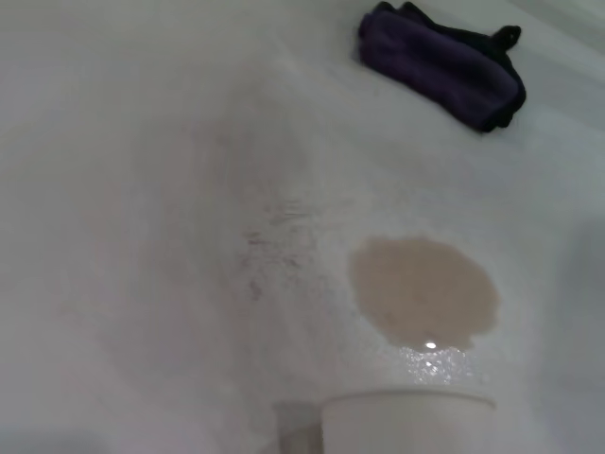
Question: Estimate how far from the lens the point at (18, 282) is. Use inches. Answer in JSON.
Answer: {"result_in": 10.8}

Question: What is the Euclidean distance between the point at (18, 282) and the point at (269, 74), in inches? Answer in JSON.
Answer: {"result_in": 8.2}

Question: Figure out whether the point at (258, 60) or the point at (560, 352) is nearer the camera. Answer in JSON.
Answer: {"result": "point at (560, 352)"}

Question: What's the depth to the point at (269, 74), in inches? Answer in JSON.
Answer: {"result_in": 15.4}

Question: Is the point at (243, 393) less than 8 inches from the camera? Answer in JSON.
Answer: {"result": false}

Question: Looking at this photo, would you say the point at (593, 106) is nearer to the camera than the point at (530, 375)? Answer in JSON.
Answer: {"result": false}

